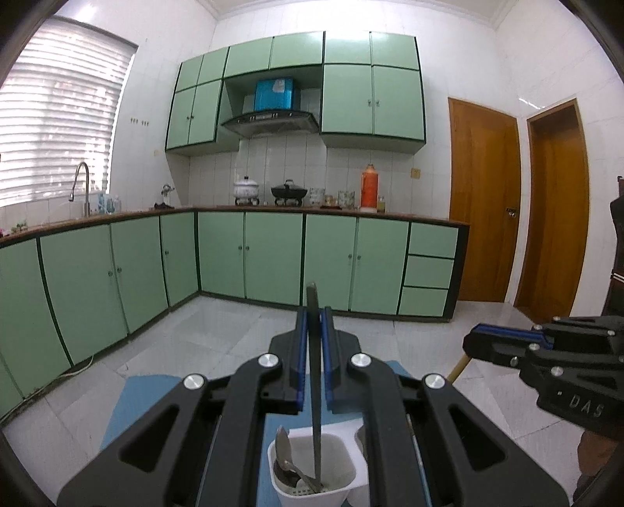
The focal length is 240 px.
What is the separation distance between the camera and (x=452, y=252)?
1.494 metres

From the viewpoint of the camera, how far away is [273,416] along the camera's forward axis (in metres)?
0.319

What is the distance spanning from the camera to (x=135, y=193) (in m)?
1.584

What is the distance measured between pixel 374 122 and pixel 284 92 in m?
0.839

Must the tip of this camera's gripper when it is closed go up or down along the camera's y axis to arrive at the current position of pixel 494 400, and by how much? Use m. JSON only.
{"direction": "down", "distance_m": 0.689}

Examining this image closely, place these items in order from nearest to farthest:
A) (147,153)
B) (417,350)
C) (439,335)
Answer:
(417,350)
(439,335)
(147,153)

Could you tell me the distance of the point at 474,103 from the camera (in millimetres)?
1634

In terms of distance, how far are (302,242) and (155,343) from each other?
47.60 inches

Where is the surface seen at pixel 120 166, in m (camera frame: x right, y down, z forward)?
(-1.567, -0.732, 1.369)

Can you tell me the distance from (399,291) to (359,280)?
1.008 ft

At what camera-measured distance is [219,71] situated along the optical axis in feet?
5.197

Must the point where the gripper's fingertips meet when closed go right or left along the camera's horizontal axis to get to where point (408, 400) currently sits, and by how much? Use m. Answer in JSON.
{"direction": "right", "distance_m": 0.031}

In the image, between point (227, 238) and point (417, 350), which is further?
point (227, 238)

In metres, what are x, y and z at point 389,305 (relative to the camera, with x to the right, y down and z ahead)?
(0.549, 0.359, 1.667)

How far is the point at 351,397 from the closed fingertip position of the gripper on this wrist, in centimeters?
6.7

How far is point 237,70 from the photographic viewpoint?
1.563m

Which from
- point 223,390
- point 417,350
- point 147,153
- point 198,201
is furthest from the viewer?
point 198,201

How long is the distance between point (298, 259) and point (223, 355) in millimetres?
848

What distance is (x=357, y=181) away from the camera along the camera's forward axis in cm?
204.6

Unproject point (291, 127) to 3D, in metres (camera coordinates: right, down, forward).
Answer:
(-0.196, -1.110, 1.845)

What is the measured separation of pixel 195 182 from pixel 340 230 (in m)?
1.768

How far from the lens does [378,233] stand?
1.571 meters

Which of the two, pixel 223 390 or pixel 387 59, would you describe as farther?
pixel 387 59

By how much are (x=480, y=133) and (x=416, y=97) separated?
0.927m

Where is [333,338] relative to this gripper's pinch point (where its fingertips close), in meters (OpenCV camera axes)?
(0.008, -0.003, -0.040)

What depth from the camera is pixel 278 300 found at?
6.006 feet
